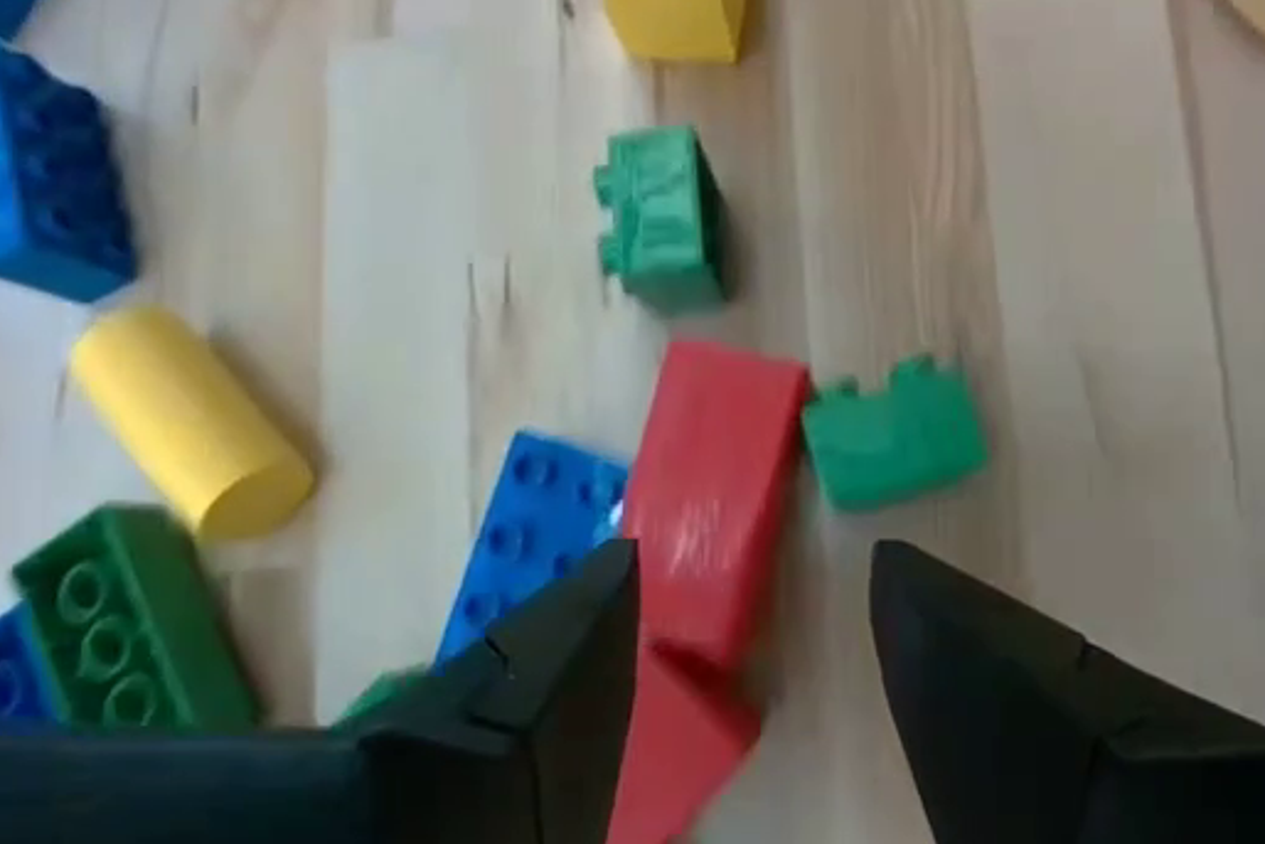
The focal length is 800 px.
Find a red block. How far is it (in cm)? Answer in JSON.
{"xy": [717, 453], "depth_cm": 16.1}
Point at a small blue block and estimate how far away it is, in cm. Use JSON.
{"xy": [38, 185], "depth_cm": 20.9}
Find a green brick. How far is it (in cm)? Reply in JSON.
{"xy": [126, 616], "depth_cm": 19.5}
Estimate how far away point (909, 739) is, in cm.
9.3
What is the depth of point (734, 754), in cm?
15.3
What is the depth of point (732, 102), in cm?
20.1
